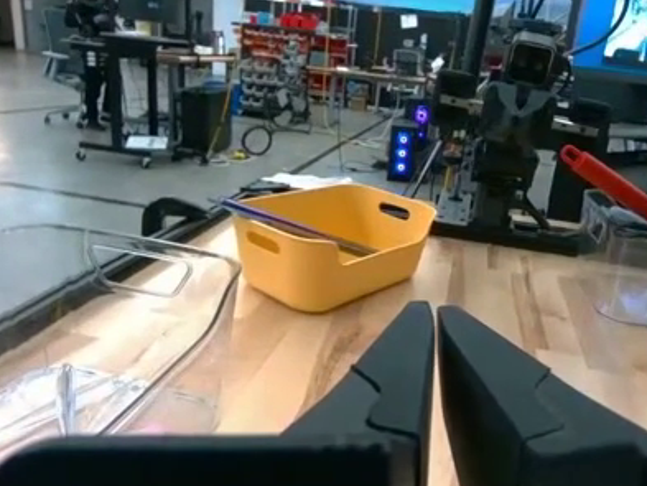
### Which is nearer to the camera, would you say: the point at <392, 387> or the point at <372, 228>? Return JSON.
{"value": "point at <392, 387>"}

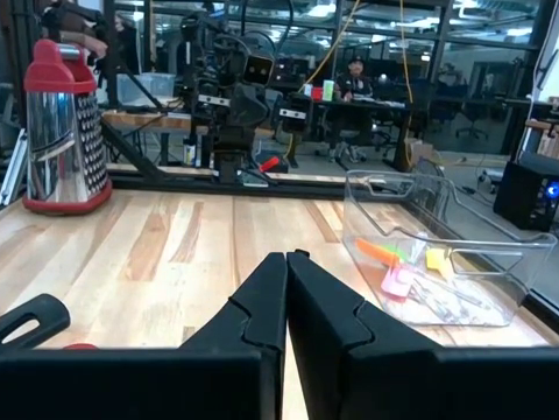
### Which is nearer to the camera, would you say: the point at <382, 89> or the point at <262, 49>? Return JSON.
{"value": "point at <262, 49>"}

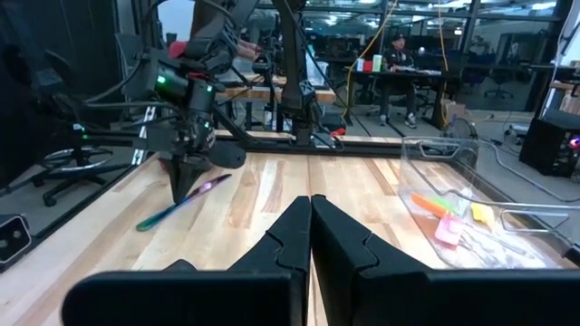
### Which is nearer to the camera, would you say: the point at <340, 252> or the point at <81, 177>? Return JSON.
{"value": "point at <340, 252>"}

